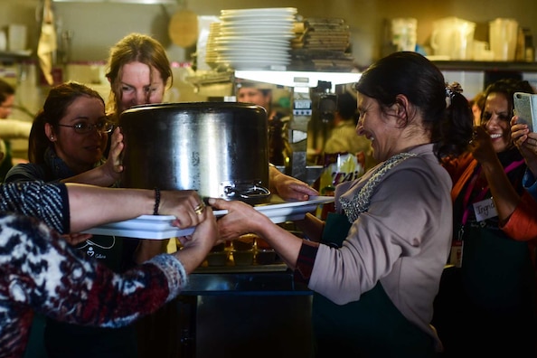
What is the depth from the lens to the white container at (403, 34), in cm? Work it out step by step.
Edges: (403, 17), (403, 51)
Physical size across the view: about 31.0 cm
Size in the image = 51 - 17 = 34 px
Focal length: about 800 px
Distance from the camera = focal length * physical size / size in the image = 800 * 31.0 / 34 = 729.4 cm
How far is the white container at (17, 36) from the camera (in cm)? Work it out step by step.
Edges: (16, 24), (16, 51)
Physical size across the view: about 25.7 cm
Size in the image = 51 - 24 = 27 px
Distance from the camera = focal length * physical size / size in the image = 800 * 25.7 / 27 = 761.5 cm
